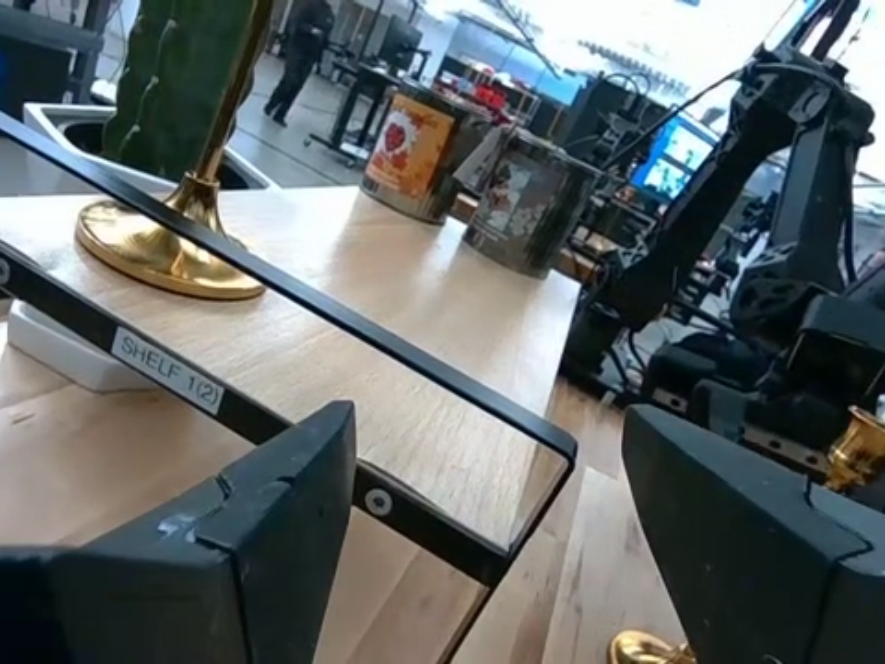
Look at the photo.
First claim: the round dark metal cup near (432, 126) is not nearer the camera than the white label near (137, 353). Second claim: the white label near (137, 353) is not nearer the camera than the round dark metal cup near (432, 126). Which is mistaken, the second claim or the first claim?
The second claim

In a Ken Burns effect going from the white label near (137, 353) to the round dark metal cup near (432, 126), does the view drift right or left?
Right

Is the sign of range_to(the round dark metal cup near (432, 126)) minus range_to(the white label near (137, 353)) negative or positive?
Positive

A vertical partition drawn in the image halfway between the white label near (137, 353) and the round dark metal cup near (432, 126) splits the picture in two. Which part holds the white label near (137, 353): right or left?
Left

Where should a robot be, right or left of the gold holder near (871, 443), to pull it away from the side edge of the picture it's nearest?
Left

